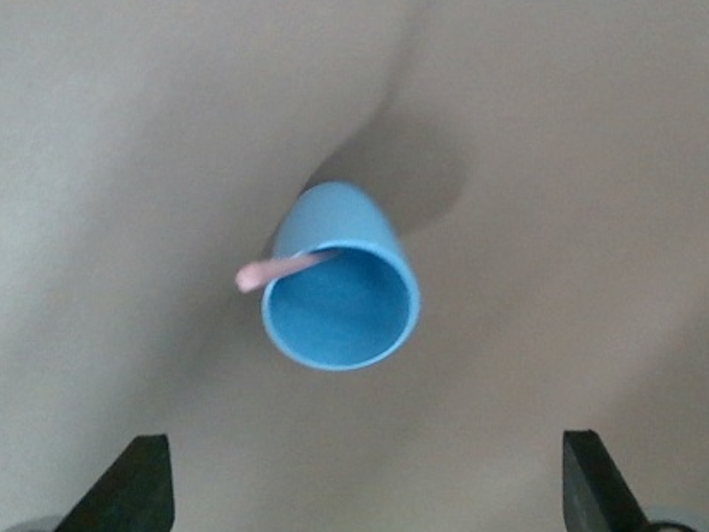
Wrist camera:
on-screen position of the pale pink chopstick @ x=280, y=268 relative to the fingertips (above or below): above
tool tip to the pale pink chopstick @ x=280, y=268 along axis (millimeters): 125
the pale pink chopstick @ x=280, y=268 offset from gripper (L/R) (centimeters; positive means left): +4
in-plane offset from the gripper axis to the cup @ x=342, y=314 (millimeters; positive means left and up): (+28, -34)
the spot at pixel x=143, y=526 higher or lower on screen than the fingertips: lower
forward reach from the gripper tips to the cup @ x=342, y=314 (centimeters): 22
